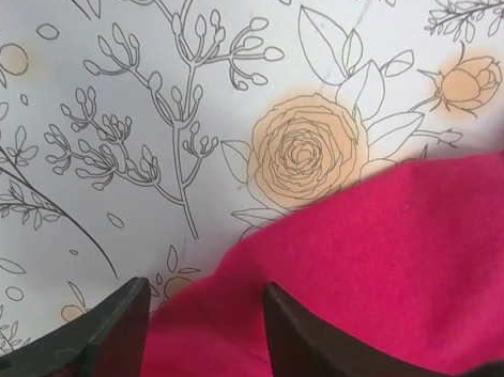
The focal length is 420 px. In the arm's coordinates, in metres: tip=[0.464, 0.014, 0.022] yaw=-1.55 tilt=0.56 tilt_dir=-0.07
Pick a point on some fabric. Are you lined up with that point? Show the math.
Fabric: pixel (427, 261)
Spot straight below the gripper: (202, 288)
Error right in the image ≈ 0.079 m
Error up in the image ≈ 0.010 m
Image right, in the arm's axes = (cos(yaw), sin(yaw)) = (cos(-1.55), sin(-1.55)) = (0.021, -1.000)
Image up, in the arm's axes = (-sin(yaw), cos(yaw)) = (1.000, 0.021)
Move = error right × image right + error up × image up = 0.079 × (0.021, -1.000) + 0.010 × (1.000, 0.021) = (0.012, -0.079) m
Target = tip + move = (0.464, 0.014) + (0.012, -0.079) = (0.476, -0.065) m
Distance to move = √(0.012² + (-0.079)²) = 0.080 m
Lined up (within 0.02 m)? 0.080 ≥ 0.02, so no
